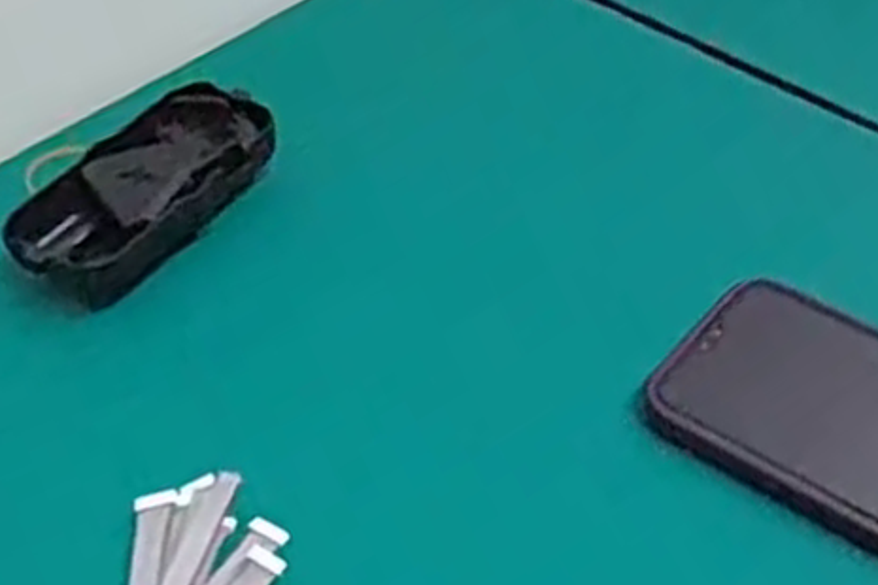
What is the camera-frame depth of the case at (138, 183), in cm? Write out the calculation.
Edges: (38, 279), (258, 101)
Real span across the view ≈ 11.1 cm
Span in pixels = √((258 - 38)² + (279 - 101)²) = 283 px
Focal length ≈ 1210 px
Depth = focal length · real span / span in pixels = 1210 · 11.1 / 283 = 47.5 cm
